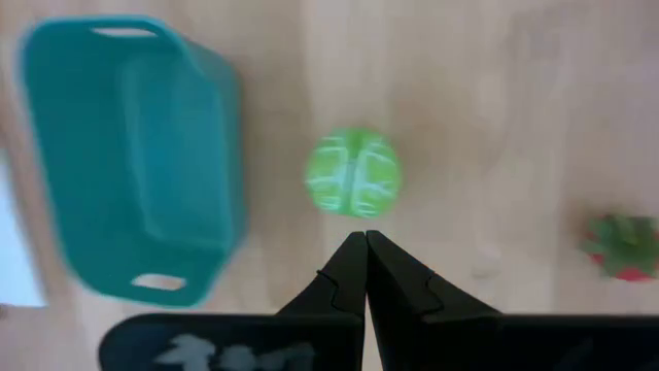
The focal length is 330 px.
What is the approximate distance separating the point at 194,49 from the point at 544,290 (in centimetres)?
23.8

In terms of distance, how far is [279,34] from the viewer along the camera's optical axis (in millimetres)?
195

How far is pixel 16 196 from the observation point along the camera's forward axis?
274 mm

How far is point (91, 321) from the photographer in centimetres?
30.0

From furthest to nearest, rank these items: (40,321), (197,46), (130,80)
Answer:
(40,321), (130,80), (197,46)

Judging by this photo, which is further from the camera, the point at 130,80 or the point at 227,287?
the point at 227,287

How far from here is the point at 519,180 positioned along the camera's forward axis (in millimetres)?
189

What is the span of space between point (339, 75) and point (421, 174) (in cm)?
7.6

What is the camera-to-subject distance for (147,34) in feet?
0.56

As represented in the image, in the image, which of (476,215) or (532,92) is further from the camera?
(476,215)

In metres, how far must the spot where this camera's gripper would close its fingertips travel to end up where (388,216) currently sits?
0.11

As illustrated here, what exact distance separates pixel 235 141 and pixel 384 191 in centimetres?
9.3

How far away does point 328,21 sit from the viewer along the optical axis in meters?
0.19

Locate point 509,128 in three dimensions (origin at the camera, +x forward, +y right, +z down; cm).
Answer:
(18.3, 9.8, -3.2)

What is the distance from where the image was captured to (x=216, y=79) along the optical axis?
170 millimetres

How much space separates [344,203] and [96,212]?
166mm

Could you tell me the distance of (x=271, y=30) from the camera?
0.20 m

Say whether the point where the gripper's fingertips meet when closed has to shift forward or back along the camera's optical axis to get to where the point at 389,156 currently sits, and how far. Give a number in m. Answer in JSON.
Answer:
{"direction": "forward", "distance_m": 0.062}

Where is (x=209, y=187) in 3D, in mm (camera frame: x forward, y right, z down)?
(230, -84, 0)

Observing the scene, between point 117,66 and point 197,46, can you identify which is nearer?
point 197,46

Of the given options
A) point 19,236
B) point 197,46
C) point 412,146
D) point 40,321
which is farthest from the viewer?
point 40,321

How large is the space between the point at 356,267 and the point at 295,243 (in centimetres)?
15.8

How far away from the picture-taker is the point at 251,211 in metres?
0.23

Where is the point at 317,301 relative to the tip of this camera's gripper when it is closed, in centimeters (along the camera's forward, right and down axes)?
(-4.8, -1.3, 0.3)

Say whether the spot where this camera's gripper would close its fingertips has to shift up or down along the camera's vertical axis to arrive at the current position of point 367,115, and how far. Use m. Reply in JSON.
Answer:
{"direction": "up", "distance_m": 0.060}

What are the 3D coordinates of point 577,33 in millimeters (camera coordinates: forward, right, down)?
(164, 122, -76)
